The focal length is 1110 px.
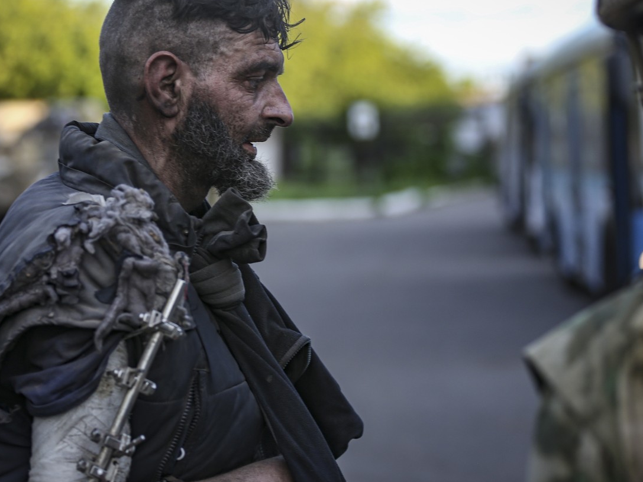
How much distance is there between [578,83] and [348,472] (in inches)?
319

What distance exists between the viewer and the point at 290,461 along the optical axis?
1.99m

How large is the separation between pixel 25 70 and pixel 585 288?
35.1 metres

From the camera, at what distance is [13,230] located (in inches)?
72.5

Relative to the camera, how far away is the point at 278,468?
6.55ft

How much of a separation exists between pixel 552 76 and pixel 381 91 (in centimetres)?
5925

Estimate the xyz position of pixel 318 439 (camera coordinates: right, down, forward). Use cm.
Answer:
(-1, 37, 207)

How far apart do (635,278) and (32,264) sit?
2.91 ft

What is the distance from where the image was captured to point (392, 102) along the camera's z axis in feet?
190

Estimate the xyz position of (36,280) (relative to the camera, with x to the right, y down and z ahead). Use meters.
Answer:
(-0.44, 0.06, 1.69)

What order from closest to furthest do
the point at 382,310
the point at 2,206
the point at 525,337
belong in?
the point at 525,337 → the point at 382,310 → the point at 2,206

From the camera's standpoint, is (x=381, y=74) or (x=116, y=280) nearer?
(x=116, y=280)

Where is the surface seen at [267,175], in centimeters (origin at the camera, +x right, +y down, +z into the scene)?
(-11, -13, 230)

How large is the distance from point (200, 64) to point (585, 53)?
10.8m

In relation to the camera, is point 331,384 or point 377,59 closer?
point 331,384

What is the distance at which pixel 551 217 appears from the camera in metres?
15.7

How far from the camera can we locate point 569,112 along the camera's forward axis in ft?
45.2

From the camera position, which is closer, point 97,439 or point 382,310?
point 97,439

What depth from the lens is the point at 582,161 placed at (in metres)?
12.4

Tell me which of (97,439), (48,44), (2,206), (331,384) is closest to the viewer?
(97,439)

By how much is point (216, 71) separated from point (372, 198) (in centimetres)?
3411

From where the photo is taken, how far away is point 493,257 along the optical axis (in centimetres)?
1813

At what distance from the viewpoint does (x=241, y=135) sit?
7.12 ft
